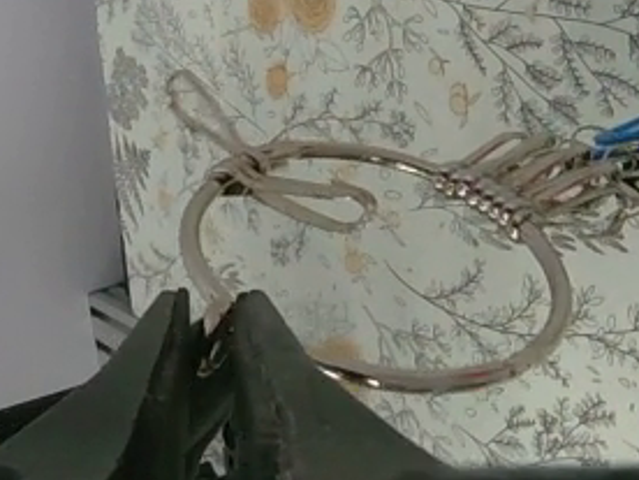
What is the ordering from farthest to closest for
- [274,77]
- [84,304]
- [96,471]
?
[84,304] → [274,77] → [96,471]

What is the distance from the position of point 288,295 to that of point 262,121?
10.2cm

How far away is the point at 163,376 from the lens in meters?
0.107

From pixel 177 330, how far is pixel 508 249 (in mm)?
281

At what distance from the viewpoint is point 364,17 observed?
43.0 cm

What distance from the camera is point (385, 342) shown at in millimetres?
473

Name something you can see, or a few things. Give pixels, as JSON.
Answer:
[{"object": "keyring", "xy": [563, 288]}]

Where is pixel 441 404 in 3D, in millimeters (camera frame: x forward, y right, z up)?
(452, 57, -79)

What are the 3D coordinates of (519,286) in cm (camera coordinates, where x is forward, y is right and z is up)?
(39.6, 8.3, -1.9)

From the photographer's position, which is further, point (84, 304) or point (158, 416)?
point (84, 304)

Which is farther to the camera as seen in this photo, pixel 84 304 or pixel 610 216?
pixel 84 304

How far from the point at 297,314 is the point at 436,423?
110 millimetres

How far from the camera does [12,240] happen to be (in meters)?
0.705

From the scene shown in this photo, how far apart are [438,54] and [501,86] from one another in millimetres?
36

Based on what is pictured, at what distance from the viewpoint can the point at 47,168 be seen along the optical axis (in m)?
0.713

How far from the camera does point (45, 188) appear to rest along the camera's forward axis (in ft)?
2.345

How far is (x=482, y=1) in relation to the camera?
375mm

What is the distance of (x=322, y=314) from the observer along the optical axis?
0.509 metres
